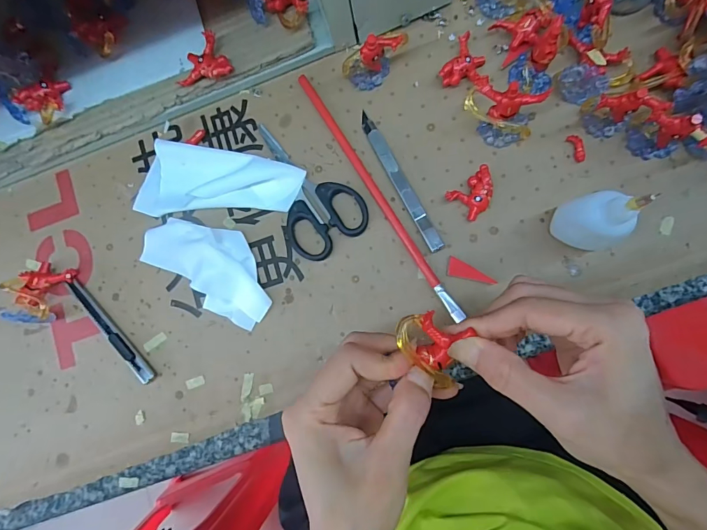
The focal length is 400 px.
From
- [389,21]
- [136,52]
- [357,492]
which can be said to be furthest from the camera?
[136,52]

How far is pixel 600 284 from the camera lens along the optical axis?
1.010ft

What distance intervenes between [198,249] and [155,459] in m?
0.183

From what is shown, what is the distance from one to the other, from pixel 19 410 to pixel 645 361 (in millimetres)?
461

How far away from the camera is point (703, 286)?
1.004ft

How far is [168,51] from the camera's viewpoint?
389 mm

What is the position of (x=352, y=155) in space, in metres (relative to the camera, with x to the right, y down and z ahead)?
(0.000, -0.093, 0.343)

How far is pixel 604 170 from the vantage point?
12.39 inches

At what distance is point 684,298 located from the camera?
0.307m

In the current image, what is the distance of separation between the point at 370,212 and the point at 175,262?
17.1 cm

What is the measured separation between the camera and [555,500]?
33.6 cm

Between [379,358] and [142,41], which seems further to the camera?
[142,41]

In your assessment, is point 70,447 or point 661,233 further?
point 70,447

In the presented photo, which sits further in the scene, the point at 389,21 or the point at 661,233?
the point at 389,21

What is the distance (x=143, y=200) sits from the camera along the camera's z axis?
0.363 m

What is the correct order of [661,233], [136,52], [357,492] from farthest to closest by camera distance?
1. [136,52]
2. [661,233]
3. [357,492]

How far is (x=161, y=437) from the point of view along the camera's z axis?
0.341m

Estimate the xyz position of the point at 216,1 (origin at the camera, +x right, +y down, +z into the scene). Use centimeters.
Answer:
(-11.9, -23.1, 35.6)

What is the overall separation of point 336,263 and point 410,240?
2.48 inches

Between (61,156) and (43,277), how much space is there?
0.108 metres

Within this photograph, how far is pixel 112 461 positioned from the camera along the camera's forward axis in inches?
13.58

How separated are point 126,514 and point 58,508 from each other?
91.3 centimetres

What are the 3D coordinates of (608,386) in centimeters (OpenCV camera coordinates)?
(11.5, 5.5, 18.1)
